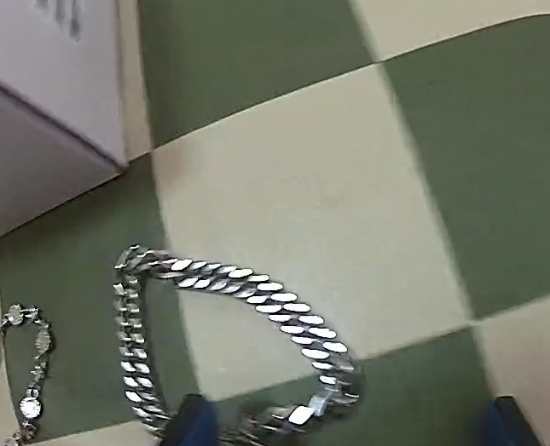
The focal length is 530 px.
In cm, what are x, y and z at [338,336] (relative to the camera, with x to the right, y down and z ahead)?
(1.6, 2.9, 13.0)

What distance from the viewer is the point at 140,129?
16.7cm

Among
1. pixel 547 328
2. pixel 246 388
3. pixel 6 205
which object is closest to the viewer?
pixel 547 328

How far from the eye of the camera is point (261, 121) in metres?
0.154

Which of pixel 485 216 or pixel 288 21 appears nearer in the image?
pixel 485 216

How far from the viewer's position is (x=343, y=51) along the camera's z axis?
0.152m

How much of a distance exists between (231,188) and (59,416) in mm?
91

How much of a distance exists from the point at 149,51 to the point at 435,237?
11.7 centimetres

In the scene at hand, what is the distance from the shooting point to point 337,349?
129 millimetres

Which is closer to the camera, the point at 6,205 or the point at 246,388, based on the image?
the point at 246,388

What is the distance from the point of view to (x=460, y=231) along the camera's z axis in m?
0.127

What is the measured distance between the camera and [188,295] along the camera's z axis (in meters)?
0.146

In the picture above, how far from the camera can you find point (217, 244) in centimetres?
14.7

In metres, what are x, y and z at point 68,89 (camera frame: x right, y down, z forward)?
(-0.059, -0.038, 0.138)

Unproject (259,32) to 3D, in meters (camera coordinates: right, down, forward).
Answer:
(-0.006, -0.062, 0.163)

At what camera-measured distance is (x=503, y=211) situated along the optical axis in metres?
0.125

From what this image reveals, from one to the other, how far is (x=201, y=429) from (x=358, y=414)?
4.2 centimetres

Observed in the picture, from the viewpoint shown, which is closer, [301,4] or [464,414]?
[464,414]

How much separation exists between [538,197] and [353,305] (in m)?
0.056

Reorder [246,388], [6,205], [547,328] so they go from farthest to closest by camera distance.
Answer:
[6,205], [246,388], [547,328]

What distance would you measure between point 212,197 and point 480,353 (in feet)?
0.280

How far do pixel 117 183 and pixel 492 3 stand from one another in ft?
0.426

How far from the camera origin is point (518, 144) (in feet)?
0.421
